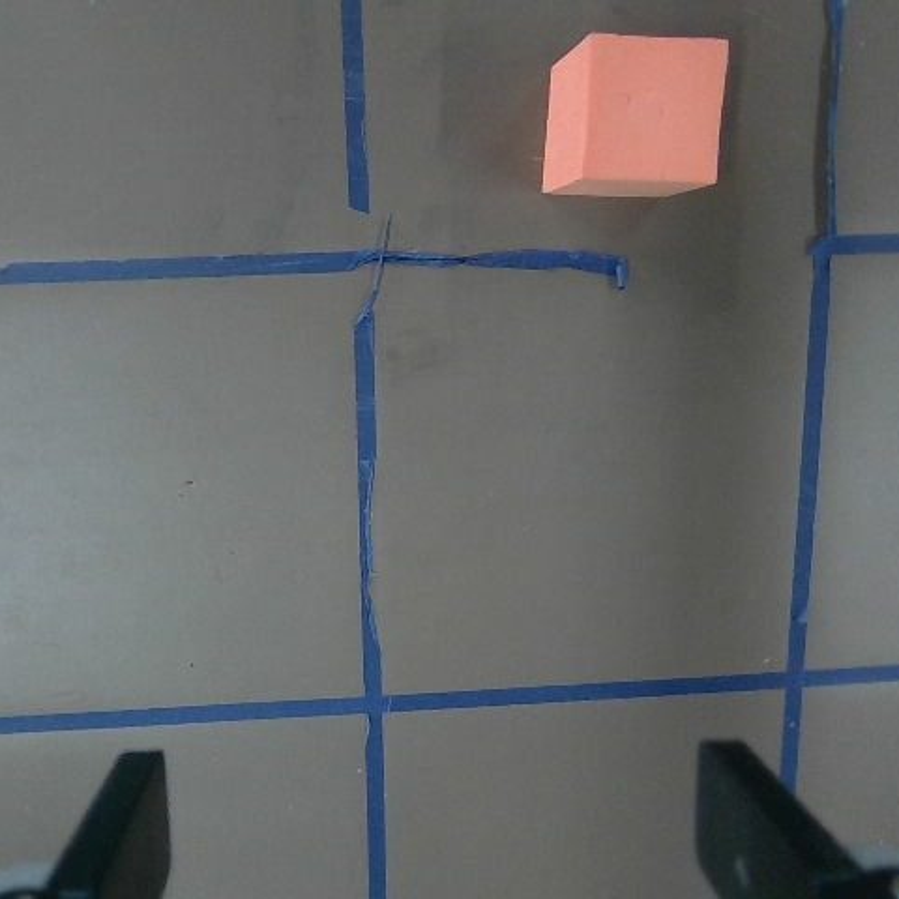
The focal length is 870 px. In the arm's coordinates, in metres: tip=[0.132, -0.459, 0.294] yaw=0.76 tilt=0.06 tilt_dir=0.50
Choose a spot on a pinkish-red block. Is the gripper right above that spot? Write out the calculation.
Pinkish-red block: pixel (633, 102)
Spot straight below the gripper: (356, 495)
Gap right in the picture: about 0.120 m
Gap up in the picture: about 0.178 m
Picture right, in the arm's axes = (cos(yaw), sin(yaw)) = (cos(0.76), sin(0.76)) = (0.725, 0.689)
Picture up, in the arm's axes = (-sin(yaw), cos(yaw)) = (-0.689, 0.725)
Move = gap right * picture right + gap up * picture up = 0.120 * (0.725, 0.689) + 0.178 * (-0.689, 0.725) = (-0.036, 0.212) m
New position = tip + move = (0.132, -0.459) + (-0.036, 0.212) = (0.096, -0.247) m
Length of the move = sqrt((-0.036)^2 + 0.212^2) = 0.215 m
Lined up (within 0.02 m)? 0.215 >= 0.02, so no
